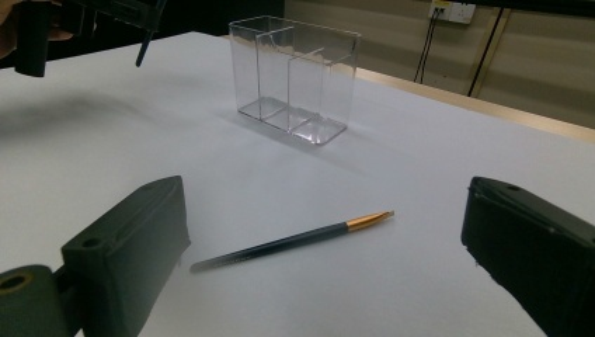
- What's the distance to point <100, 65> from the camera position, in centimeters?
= 49.6
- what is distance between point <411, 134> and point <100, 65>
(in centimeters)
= 49.4
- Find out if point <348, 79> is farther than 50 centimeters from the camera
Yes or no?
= No
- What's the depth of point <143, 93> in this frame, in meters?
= 0.410
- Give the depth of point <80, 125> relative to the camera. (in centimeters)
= 33.8
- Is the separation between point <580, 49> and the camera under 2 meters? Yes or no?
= Yes
